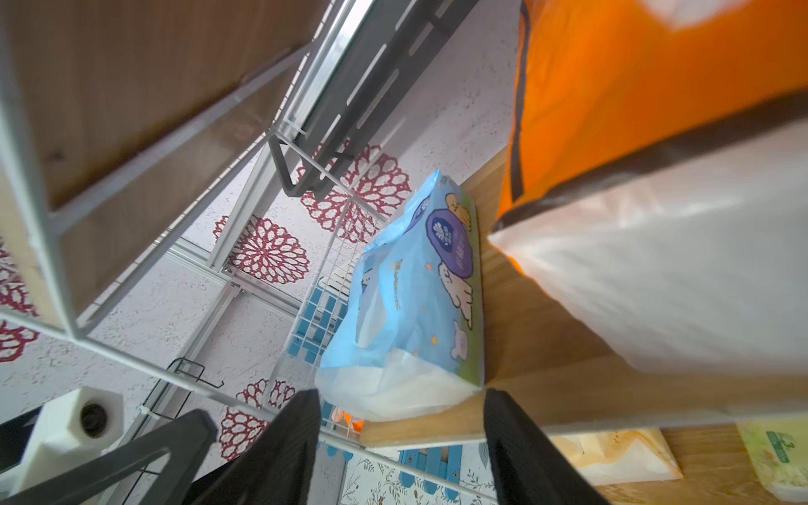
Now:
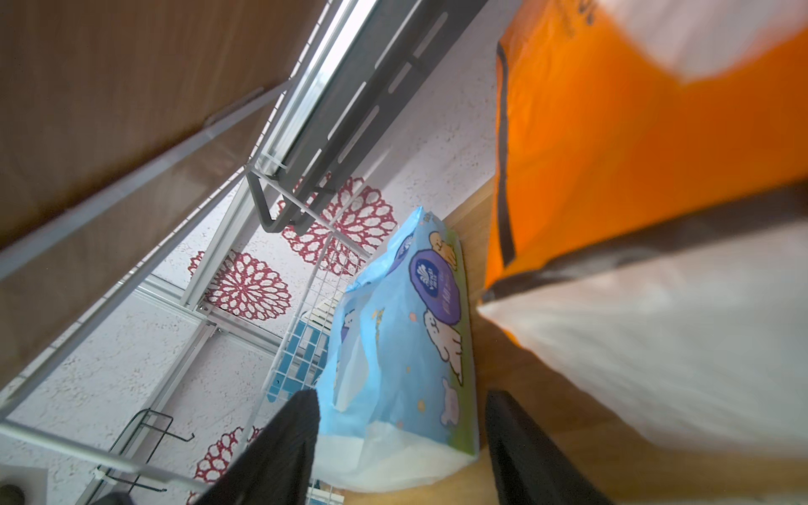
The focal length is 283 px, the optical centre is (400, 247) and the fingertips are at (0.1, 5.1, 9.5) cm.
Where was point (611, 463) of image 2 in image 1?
[601, 388]
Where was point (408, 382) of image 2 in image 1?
[423, 319]
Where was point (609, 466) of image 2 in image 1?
[599, 390]
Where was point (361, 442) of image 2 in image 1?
[381, 370]
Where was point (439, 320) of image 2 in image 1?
[452, 272]
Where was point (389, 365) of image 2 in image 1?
[406, 305]
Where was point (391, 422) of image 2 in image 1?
[408, 350]
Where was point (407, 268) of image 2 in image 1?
[424, 225]
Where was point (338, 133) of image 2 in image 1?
[357, 98]
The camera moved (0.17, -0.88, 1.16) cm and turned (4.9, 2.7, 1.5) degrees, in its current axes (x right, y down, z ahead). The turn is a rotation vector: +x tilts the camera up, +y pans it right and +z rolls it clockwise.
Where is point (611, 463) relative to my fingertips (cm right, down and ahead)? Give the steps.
In image 1: (601, 388)
Lens distortion: small
Without the rotation = (601, 388) rotated by (-4.9, -2.7, -1.5) degrees = (594, 409)
Shift in y = 409 - 463 = -54 px
Pixels from centre = 409 - 247 = 162 px
Depth = (focal length * move down - pixels from centre * move ahead) / shift = (283 * (-0.88) - 162 * 1.16) / (-54) = (-249.04 - 187.92) / (-54) = -436.96 / (-54) = 8.1 cm
Right of the camera ≈ 6.1 cm
Down from the camera ≈ 5.8 cm
From the fingertips = (right, down, depth) - fingertips = (6.1, 5.8, 8.1) - (0.1, 5.1, 9.5) = (6.0, 0.7, -1.4) cm
Would closing now pinch that exact spot? no
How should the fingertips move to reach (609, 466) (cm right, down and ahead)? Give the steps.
In image 1: (599, 390)
Lens distortion: small
Without the rotation = (599, 390) rotated by (-4.9, -2.7, -1.5) degrees = (592, 411)
Shift in y = 411 - 466 = -55 px
Pixels from centre = 411 - 247 = 164 px
Depth = (focal length * move down - pixels from centre * move ahead) / shift = (283 * (-0.88) - 164 * 1.16) / (-55) = (-249.04 - 190.24) / (-55) = -439.28 / (-55) = 8.0 cm
Right of the camera ≈ 5.9 cm
Down from the camera ≈ 5.8 cm
From the fingertips = (right, down, depth) - fingertips = (5.9, 5.8, 8.0) - (0.1, 5.1, 9.5) = (5.8, 0.7, -1.5) cm
Would closing now pinch that exact spot? no
